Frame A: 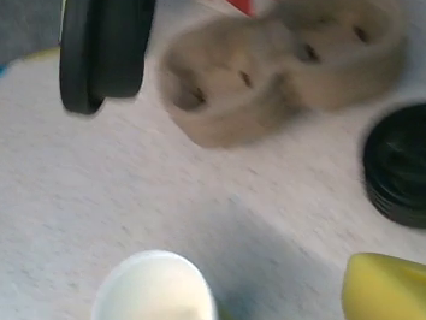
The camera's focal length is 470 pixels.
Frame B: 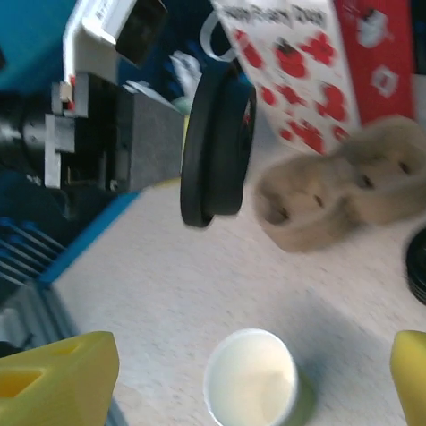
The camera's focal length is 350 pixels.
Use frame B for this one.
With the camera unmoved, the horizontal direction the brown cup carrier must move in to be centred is left.
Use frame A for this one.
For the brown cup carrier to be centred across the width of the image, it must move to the left.
